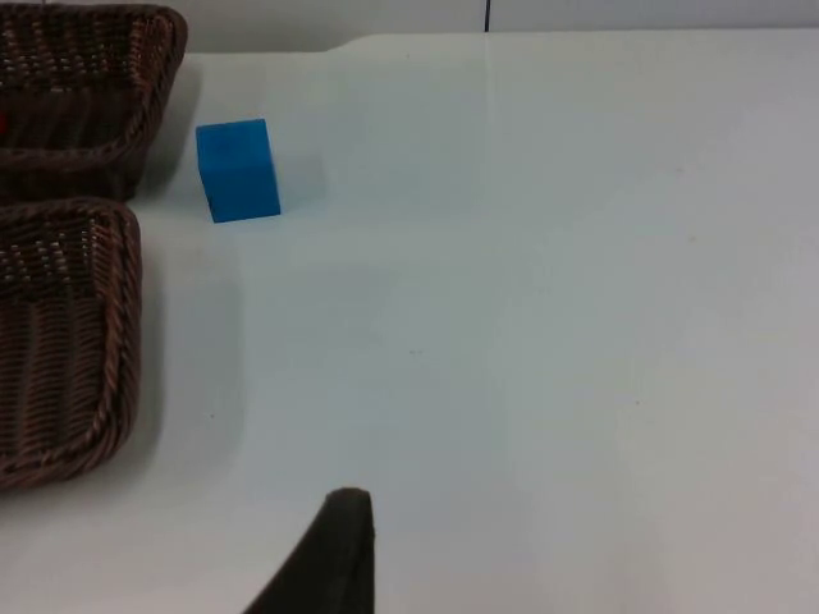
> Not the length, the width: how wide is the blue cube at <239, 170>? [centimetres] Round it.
5
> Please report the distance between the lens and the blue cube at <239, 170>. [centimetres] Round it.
53
